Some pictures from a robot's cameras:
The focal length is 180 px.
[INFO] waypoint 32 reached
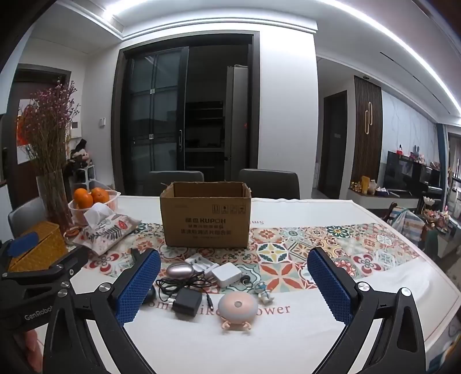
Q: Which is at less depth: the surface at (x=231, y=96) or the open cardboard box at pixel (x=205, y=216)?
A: the open cardboard box at pixel (x=205, y=216)
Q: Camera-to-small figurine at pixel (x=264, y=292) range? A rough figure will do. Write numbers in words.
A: thirty-one centimetres
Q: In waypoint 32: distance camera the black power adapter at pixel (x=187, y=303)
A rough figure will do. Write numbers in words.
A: twenty-six centimetres
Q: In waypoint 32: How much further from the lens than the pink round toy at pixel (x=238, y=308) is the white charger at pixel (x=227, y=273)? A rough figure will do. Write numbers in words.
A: ten centimetres
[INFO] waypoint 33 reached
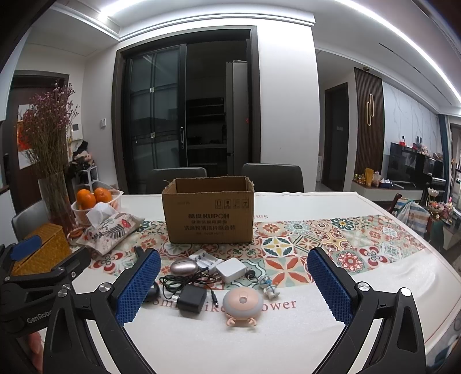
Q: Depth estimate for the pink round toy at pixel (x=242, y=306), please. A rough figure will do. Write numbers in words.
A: twenty-five centimetres
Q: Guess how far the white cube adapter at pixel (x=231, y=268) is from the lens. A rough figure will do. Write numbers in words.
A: thirty-five centimetres
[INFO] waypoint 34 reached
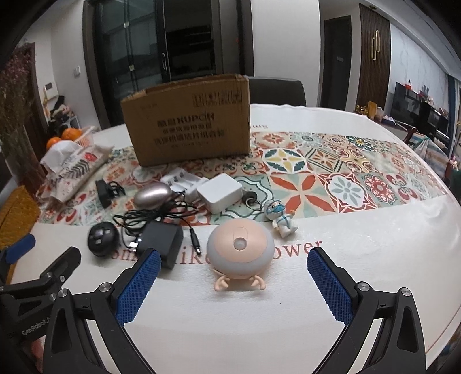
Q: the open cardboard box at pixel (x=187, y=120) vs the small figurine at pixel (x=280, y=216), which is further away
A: the open cardboard box
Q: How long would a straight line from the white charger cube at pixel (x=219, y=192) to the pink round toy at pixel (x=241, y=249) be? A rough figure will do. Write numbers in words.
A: ten centimetres
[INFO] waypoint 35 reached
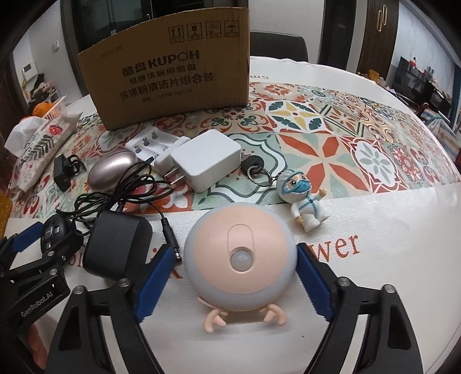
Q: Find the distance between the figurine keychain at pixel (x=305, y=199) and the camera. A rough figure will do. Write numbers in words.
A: twelve centimetres
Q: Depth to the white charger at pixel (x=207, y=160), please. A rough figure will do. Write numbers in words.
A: fourteen centimetres
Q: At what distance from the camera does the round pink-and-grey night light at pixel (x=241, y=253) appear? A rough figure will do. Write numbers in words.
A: nine centimetres
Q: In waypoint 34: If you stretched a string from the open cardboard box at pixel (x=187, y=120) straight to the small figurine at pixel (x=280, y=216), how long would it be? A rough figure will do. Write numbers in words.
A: twenty-two centimetres
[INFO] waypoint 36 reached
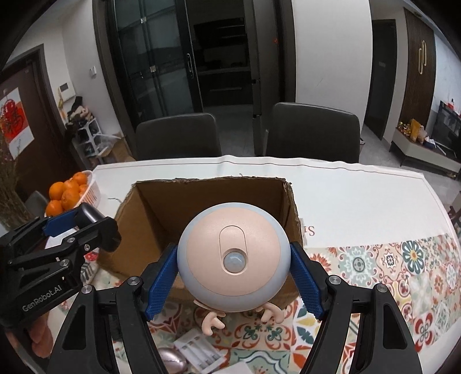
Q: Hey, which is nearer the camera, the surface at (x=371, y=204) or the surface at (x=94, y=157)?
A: the surface at (x=371, y=204)
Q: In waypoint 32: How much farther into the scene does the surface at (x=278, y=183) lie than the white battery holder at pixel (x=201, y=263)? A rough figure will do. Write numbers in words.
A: sixty-two centimetres
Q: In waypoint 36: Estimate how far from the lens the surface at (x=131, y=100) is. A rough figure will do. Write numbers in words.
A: one hundred twenty-six centimetres
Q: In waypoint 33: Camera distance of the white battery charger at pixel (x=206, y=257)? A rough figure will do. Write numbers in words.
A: forty-one centimetres
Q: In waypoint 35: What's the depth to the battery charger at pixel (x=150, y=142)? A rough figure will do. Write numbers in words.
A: nineteen centimetres
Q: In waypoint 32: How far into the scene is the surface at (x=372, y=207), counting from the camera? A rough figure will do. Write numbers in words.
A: two hundred fourteen centimetres
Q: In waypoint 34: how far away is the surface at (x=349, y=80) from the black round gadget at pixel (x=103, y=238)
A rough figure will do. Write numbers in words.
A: three hundred twenty-six centimetres
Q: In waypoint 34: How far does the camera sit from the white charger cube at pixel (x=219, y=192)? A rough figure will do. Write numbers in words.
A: twenty-four centimetres
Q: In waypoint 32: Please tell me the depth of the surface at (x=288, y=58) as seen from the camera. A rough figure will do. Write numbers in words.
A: one hundred twenty-seven centimetres
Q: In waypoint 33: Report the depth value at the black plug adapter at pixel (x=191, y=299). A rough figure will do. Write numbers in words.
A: twenty-seven centimetres
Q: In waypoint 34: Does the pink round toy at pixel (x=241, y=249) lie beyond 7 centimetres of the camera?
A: yes
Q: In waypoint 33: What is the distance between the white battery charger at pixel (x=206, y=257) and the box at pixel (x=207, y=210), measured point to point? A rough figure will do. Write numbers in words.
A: twelve centimetres
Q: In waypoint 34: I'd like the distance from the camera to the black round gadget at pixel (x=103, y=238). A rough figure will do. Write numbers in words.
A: eighteen centimetres
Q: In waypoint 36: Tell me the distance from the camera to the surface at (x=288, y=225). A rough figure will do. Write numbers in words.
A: twenty centimetres
